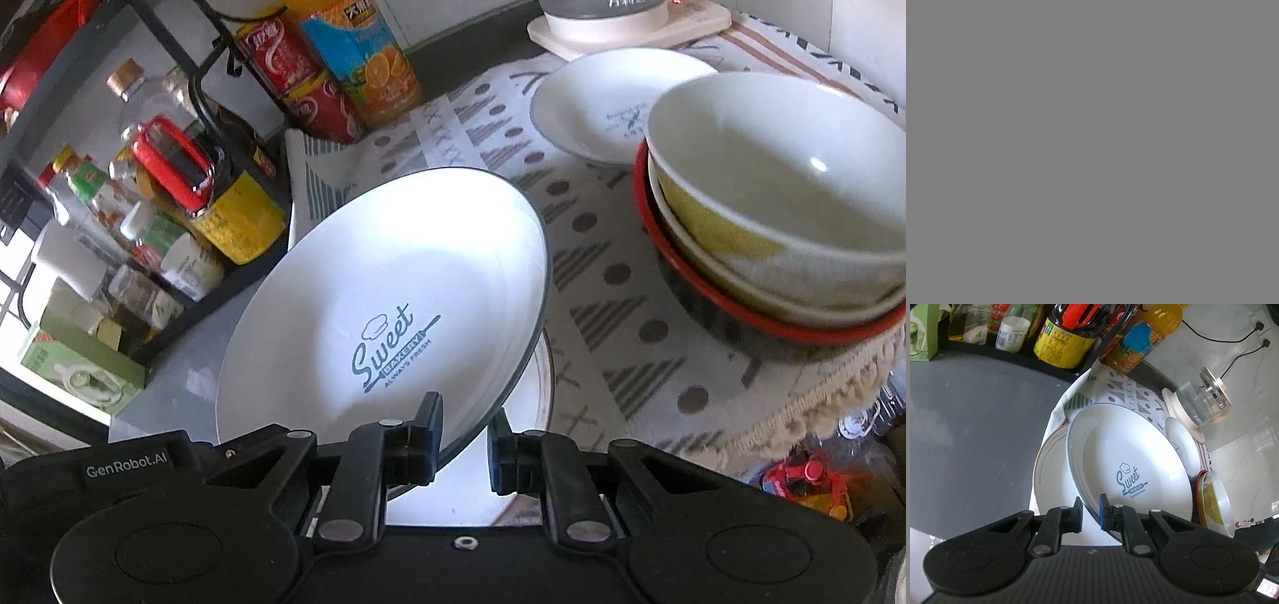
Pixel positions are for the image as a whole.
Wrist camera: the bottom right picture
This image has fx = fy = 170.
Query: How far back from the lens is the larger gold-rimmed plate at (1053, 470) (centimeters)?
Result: Approx. 21.8 cm.
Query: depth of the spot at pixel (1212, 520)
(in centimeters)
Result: Approx. 23.0 cm.
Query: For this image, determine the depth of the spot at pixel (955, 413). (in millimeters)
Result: Approx. 182 mm.
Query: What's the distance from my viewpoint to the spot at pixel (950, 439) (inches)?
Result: Approx. 6.7 in.
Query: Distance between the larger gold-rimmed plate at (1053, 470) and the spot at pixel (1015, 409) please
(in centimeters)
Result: Approx. 11.4 cm.
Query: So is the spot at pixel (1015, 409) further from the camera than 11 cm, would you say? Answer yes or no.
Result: Yes.
